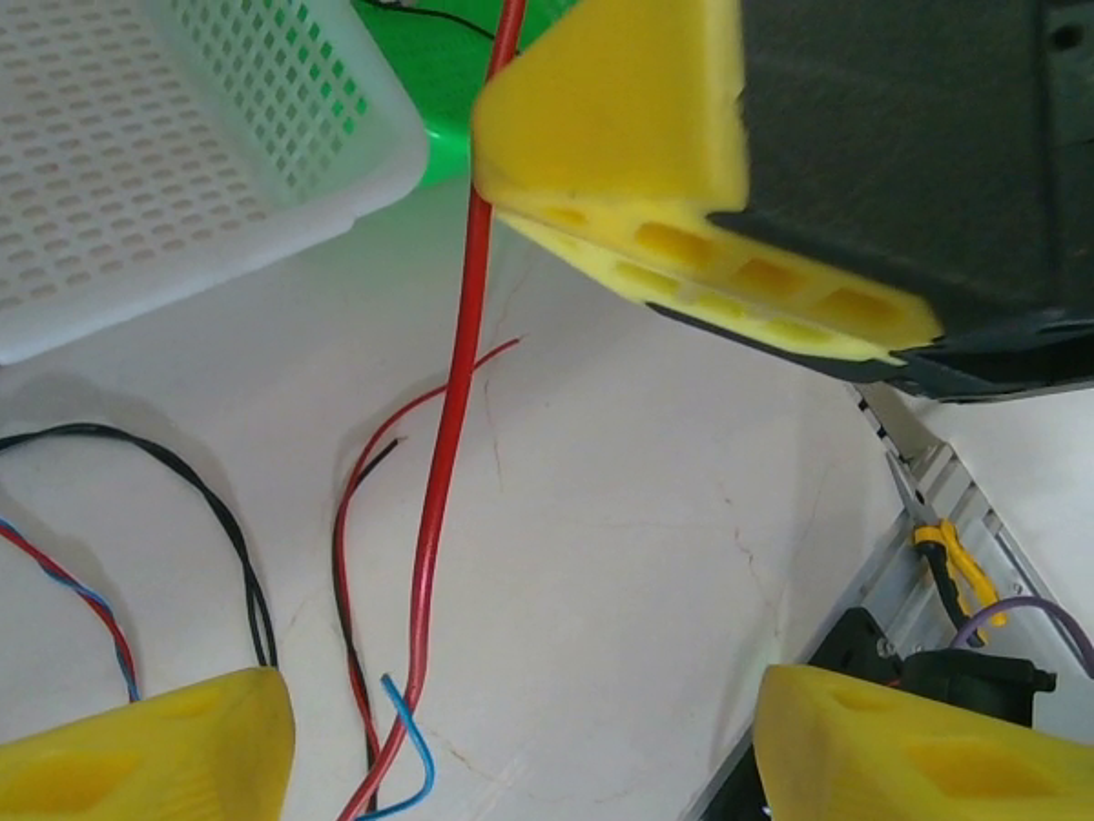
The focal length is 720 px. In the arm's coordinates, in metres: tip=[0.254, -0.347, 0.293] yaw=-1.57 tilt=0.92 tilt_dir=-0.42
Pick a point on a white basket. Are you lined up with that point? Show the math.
White basket: at (132, 154)
Where the gripper would land if lowered vertically: (237, 711)
Error right in the picture ~ -0.086 m
Error up in the picture ~ 0.268 m
Picture right, in the arm's axes = (cos(yaw), sin(yaw)) = (cos(-1.57), sin(-1.57)) = (0.001, -1.000)
Picture up, in the arm's axes = (-sin(yaw), cos(yaw)) = (1.000, 0.001)
Move = error right * picture right + error up * picture up = -0.086 * (0.001, -1.000) + 0.268 * (1.000, 0.001) = (0.268, 0.086) m
Target = tip + move = (0.254, -0.347) + (0.268, 0.086) = (0.522, -0.261) m
Distance to move = sqrt(0.268**2 + 0.086**2) = 0.281 m
Lined up (within 0.02 m)? 0.281 >= 0.02, so no
